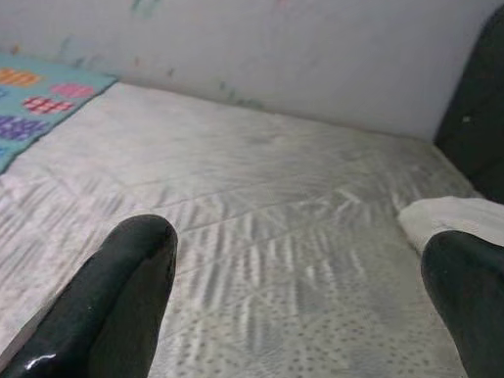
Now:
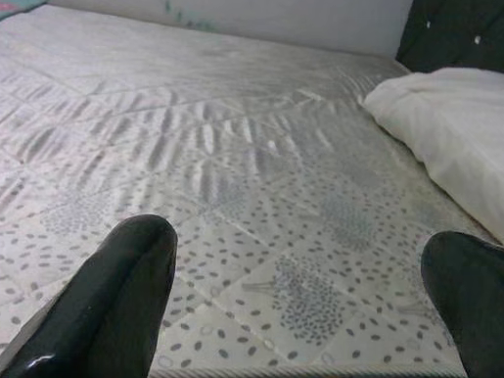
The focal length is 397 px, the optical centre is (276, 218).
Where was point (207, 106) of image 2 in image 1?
[255, 220]
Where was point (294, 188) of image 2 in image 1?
[327, 333]
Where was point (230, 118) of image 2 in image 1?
[274, 236]
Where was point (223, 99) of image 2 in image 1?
[269, 209]
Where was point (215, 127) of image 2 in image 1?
[261, 250]
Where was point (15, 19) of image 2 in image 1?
[92, 105]
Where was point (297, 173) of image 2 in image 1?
[331, 313]
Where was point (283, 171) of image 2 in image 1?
[319, 310]
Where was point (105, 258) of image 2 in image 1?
on the gripper
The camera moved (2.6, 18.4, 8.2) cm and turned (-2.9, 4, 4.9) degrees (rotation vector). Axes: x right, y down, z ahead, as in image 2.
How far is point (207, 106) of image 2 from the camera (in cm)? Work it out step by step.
Match in image 1: (255, 220)
Lens distortion: small
Corrected for the turn = (255, 220) rotated by (2.9, -4, -4.9) degrees = (226, 203)
Disparity in y = 203 - 106 = 97 px
Pixels from centre = 203 - 218 = -15 px
Depth = (focal length * move down - pixels from centre * move ahead) / disparity = (397 * 18.4 - (-15) * 8.2) / 97 = (7304.8 - (-123)) / 97 = 7427.8 / 97 = 76.6 cm
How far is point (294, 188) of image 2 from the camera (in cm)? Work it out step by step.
Match in image 1: (327, 333)
Lens distortion: small
Corrected for the turn = (327, 333) rotated by (2.9, -4, -4.9) degrees = (307, 307)
Disparity in y = 307 - 188 = 119 px
Pixels from centre = 307 - 218 = 89 px
Depth = (focal length * move down - pixels from centre * move ahead) / disparity = (397 * 18.4 - 89 * 8.2) / 119 = (7304.8 - 729.8) / 119 = 6575 / 119 = 55.3 cm
